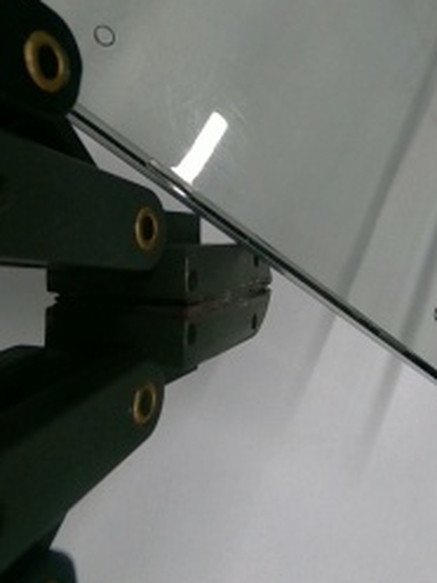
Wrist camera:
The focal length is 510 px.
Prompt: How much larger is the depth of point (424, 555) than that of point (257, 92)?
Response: around 53mm

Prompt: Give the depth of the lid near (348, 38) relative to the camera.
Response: around 136mm

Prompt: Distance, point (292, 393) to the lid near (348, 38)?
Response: around 100mm

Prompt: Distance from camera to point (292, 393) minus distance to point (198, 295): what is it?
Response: around 63mm

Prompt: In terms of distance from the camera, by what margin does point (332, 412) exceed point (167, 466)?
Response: around 25mm

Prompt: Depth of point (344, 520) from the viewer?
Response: around 150mm

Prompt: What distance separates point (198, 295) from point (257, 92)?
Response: around 60mm

